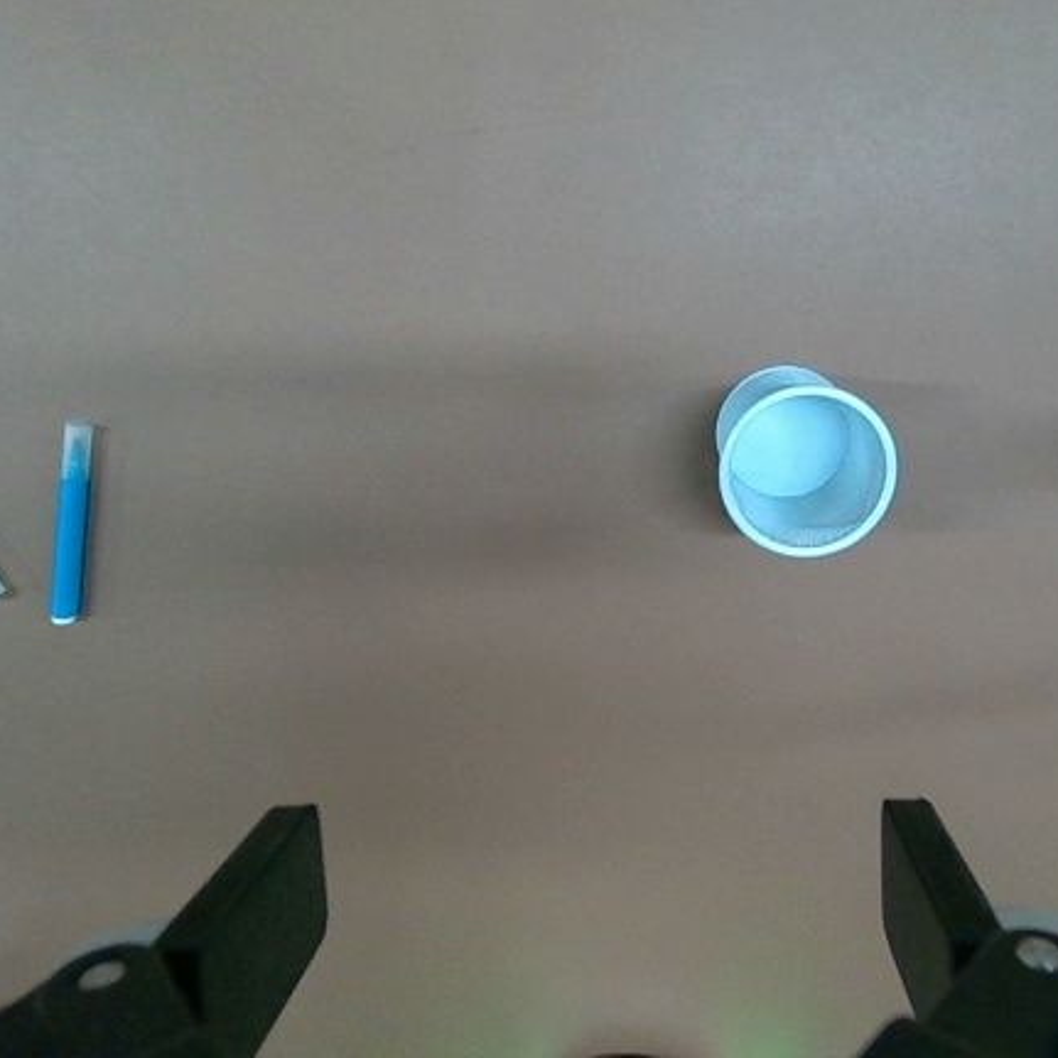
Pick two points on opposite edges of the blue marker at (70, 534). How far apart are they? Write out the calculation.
Actual size ≈ 13.0 cm
Opposite edges: (64, 625), (79, 424)
Size in pixels = √((79 - 64)² + (625 - 424)²) = 202 px
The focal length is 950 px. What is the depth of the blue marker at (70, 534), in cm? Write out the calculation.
Distance = focal length · actual size / size in pixels = 950 · 13.0 / 202 = 61.1 cm
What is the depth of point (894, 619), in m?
0.604
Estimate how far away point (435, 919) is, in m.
0.662
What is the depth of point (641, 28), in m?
0.525
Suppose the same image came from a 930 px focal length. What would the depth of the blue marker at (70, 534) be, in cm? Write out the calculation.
Distance = focal length · actual size / size in pixels = 930 · 13.0 / 202 = 59.9 cm
